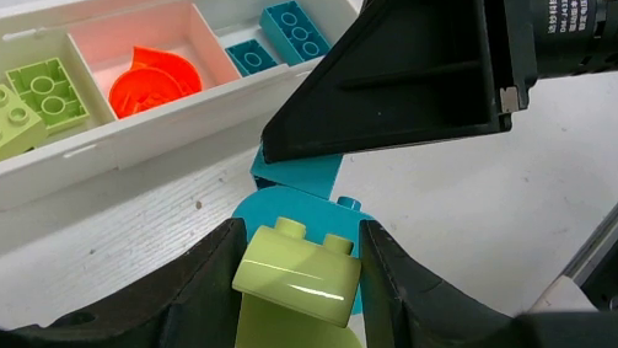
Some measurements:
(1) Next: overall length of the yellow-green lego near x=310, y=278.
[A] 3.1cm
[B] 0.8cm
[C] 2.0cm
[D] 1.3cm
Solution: A
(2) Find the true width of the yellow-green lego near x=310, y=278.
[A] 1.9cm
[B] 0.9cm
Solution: A
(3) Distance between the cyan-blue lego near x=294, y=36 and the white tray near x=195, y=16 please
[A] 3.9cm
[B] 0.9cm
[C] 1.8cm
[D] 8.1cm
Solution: D
